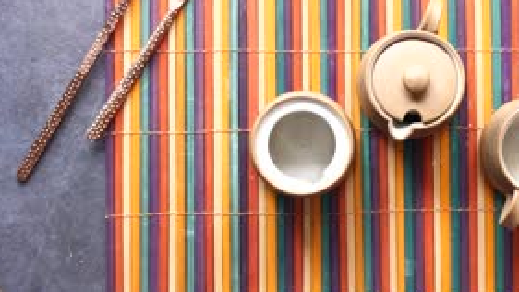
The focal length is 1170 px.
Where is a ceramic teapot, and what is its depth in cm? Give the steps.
Position in the image: (412, 80)
Edges: (392, 137), (440, 0)
Span in pixels = √((440 - 392)² + (137 - 0)²) = 145 px
Physical span ≈ 9.8 cm
Distance = focal length · physical span / span in pixels = 1170 · 9.8 / 145 = 79.1 cm
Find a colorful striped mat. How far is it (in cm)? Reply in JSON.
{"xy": [392, 187], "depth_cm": 85.7}
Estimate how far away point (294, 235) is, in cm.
85.4
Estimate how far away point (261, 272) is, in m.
0.853
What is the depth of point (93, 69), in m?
0.856
